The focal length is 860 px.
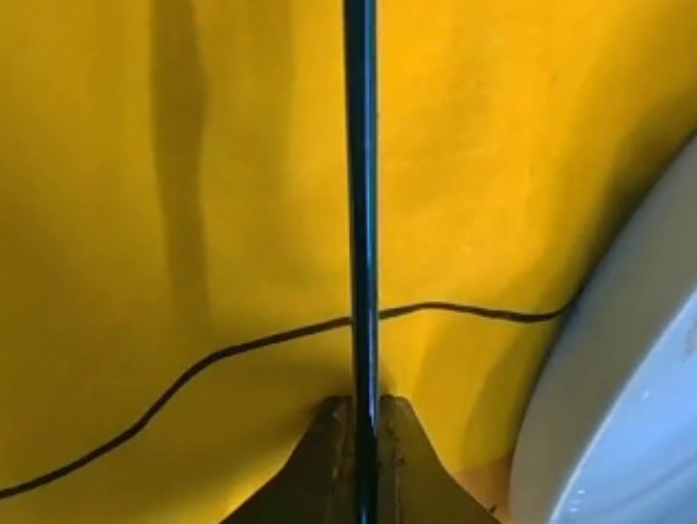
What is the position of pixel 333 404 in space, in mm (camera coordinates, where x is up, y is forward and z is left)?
(-23, 136, 2)

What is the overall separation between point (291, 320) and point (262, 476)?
3.3 centimetres

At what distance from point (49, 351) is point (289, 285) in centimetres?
3.2

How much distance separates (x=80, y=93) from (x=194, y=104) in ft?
0.040

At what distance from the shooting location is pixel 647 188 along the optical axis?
156 millimetres

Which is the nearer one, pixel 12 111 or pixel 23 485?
pixel 12 111

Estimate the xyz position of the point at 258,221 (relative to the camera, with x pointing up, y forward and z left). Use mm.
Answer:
(5, 104, 11)

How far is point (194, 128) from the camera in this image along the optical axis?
9.1cm

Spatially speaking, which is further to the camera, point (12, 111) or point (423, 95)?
point (423, 95)

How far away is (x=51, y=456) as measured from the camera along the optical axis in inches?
4.22

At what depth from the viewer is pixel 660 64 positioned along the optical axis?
0.135m

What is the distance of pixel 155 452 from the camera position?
11.9cm

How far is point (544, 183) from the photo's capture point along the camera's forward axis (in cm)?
13.5

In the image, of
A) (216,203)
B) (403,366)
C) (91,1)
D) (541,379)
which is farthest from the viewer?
(541,379)

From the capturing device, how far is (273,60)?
92mm

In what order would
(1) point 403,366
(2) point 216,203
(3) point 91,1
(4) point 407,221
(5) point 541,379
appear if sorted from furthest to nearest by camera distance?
(5) point 541,379 > (1) point 403,366 > (4) point 407,221 > (2) point 216,203 > (3) point 91,1

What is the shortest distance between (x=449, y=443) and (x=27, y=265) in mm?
103

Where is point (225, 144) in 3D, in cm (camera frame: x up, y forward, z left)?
(1.3, 9.4, 1.3)

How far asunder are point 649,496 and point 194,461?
0.190 metres

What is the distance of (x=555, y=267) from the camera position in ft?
0.503

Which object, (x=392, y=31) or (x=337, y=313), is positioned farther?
(x=337, y=313)

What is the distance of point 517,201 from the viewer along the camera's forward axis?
0.134 metres

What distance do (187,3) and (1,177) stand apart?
0.024m
